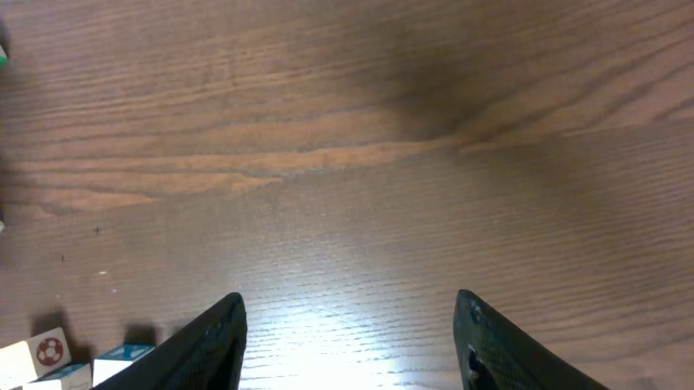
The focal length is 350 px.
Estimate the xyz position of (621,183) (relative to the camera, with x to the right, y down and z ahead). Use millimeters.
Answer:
(207, -7, 260)

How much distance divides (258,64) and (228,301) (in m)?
0.24

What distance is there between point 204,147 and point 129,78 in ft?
0.30

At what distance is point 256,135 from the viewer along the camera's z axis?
0.932 feet

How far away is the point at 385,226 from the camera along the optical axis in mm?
272

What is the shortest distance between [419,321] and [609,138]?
19.9cm

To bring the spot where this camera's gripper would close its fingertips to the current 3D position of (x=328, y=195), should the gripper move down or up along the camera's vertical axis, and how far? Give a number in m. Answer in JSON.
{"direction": "up", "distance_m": 0.033}

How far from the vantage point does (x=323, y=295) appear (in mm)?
273

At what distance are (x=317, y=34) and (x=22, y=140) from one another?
27.0 cm

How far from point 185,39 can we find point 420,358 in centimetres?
31.9

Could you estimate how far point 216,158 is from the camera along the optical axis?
286mm

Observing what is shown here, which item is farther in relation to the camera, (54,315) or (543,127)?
(54,315)

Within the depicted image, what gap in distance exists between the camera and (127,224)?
28.9 cm

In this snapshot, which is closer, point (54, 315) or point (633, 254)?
point (633, 254)

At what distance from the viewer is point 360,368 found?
0.27 metres

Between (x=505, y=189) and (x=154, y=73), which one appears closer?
(x=505, y=189)

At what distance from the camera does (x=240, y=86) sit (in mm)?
287

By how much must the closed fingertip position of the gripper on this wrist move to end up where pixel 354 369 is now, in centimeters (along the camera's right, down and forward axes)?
(0.8, 10.0, 17.3)

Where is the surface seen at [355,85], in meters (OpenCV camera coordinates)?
(0.009, -0.086, 0.280)

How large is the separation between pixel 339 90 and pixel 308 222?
10.8cm

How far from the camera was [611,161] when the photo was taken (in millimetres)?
261

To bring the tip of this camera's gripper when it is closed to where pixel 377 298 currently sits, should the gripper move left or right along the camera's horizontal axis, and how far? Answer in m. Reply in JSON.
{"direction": "right", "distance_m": 0.026}

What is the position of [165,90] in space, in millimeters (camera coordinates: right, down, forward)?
(-149, -86, 292)

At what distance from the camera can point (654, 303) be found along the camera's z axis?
253mm

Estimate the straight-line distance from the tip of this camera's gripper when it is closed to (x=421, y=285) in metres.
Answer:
0.19
